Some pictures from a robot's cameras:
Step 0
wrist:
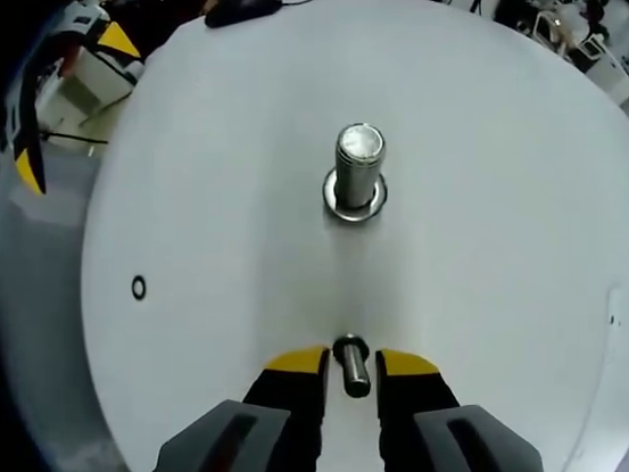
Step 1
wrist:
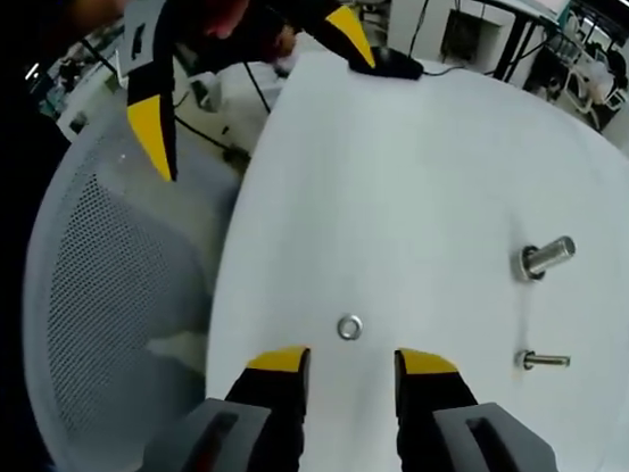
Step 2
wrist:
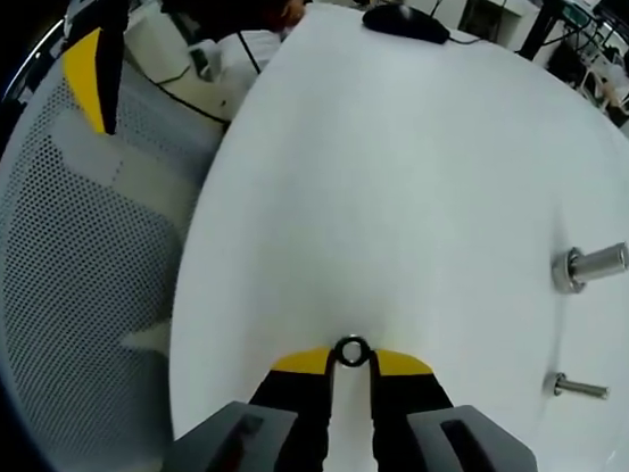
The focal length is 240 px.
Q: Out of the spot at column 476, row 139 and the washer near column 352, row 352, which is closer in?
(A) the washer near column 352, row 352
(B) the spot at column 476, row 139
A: (A) the washer near column 352, row 352
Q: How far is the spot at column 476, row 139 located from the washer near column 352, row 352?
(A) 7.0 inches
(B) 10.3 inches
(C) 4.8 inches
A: (A) 7.0 inches
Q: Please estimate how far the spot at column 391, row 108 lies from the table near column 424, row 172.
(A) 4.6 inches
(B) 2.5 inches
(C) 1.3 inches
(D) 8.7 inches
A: (B) 2.5 inches
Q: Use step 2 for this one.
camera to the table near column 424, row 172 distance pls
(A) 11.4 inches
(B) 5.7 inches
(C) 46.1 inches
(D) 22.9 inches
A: (B) 5.7 inches
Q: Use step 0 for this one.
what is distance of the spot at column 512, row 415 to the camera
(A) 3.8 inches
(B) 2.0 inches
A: (A) 3.8 inches
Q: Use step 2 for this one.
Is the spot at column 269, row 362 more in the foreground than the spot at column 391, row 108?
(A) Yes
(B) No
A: (A) Yes
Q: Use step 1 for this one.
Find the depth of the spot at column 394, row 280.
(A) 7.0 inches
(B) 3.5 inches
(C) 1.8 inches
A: (A) 7.0 inches
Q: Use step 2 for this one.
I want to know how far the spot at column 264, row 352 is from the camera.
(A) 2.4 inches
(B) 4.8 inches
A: (B) 4.8 inches
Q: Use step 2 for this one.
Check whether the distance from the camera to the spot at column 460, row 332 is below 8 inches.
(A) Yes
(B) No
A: (A) Yes
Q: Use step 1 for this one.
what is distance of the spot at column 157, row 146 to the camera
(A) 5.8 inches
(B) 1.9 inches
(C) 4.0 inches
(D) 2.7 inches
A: (C) 4.0 inches
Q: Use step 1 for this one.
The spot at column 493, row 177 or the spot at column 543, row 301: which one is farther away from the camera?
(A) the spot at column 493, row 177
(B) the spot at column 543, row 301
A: (A) the spot at column 493, row 177
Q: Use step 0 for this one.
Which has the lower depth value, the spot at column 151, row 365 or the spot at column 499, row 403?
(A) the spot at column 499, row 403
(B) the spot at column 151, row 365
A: (A) the spot at column 499, row 403
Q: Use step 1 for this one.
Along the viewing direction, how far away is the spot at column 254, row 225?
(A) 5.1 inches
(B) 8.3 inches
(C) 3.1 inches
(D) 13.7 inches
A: (B) 8.3 inches
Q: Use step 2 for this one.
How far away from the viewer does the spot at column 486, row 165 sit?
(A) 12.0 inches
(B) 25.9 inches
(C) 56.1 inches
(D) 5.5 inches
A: (D) 5.5 inches
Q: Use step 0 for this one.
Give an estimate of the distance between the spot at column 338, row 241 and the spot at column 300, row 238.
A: 0.9 inches
